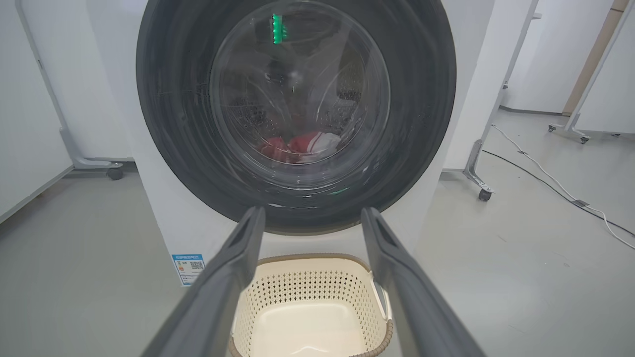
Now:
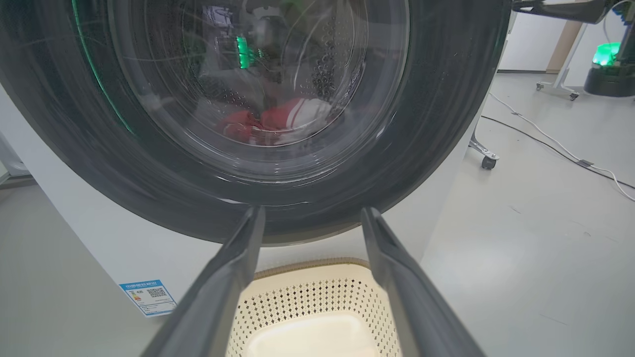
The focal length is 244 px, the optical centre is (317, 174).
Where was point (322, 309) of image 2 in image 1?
[320, 296]
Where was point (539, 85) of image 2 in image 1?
[551, 127]
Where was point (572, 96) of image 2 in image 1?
[583, 139]
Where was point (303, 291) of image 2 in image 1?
[307, 278]
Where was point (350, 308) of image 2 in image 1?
[343, 298]
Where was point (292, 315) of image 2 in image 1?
[296, 298]
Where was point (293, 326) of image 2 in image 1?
[295, 307]
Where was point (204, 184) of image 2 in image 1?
[248, 185]
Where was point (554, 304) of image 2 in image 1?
[522, 320]
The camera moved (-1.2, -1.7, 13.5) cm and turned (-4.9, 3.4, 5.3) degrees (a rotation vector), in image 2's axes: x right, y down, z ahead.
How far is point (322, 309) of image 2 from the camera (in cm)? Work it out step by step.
In image 1: (320, 296)
Lens distortion: small
Corrected for the turn = (320, 296) rotated by (4.9, -3.4, -5.3) degrees = (316, 271)
Shift in y = 271 - 309 = -38 px
Pixels from centre = 271 - 174 = 97 px
Depth = (focal length * move down - pixels from centre * move ahead) / shift = (244 * (-1.7) - 97 * 13.5) / (-38) = (-414.8 - 1309.5) / (-38) = -1724.3 / (-38) = 45.4 cm
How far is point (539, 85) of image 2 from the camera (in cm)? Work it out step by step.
In image 1: (551, 127)
Lens distortion: too large to triangulate
Estimated depth ≈ 204.3 cm
